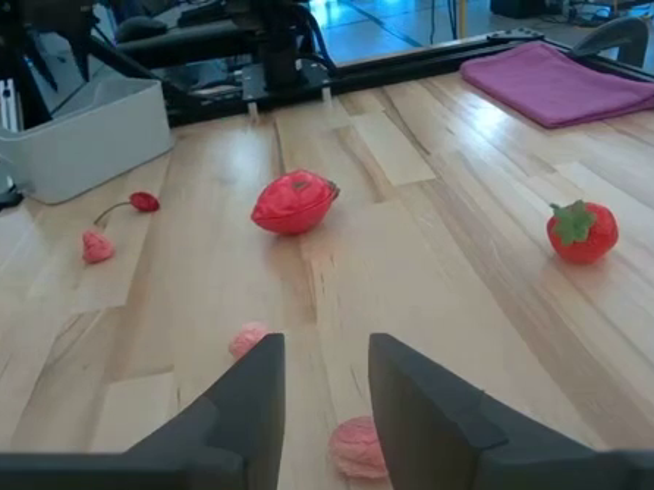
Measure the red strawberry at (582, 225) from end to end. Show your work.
Physical span ≈ 3.9 cm
Edges: (582, 201), (582, 263)
Apparent span = 263 - 201 = 62 px
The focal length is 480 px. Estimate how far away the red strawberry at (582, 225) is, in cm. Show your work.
Depth = focal length · physical span / apparent span = 480 · 3.9 / 62 = 30.2 cm
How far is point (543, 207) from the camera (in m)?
0.368
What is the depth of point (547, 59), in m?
0.608
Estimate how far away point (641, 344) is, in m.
0.250
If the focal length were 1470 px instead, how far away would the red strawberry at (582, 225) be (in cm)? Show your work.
Depth = focal length · physical span / apparent span = 1470 · 3.9 / 62 = 92.5 cm
